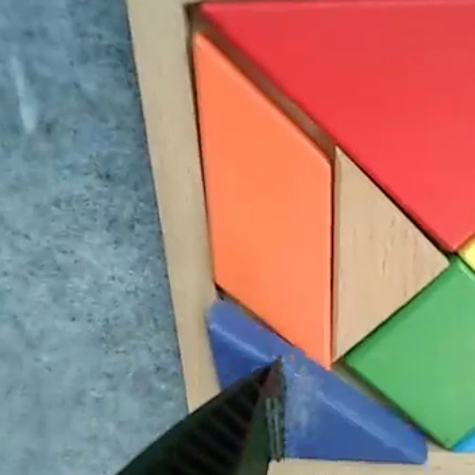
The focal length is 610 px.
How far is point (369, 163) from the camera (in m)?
0.12
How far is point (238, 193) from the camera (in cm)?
12.5
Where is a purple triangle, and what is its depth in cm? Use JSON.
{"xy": [336, 424], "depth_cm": 14.1}
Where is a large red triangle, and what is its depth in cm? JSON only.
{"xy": [464, 101], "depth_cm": 11.7}
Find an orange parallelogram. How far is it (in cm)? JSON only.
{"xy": [263, 209], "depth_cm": 12.7}
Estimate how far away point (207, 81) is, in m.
0.12
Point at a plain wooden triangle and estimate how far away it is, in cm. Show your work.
Pixel: (377, 255)
Edge pixels: (333, 253), (441, 253)
Apparent span = 441 − 333 = 108 px
Real span ≈ 2.3 cm
Depth = focal length × real span ÷ apparent span = 610 × 2.3 ÷ 108 = 13.0 cm
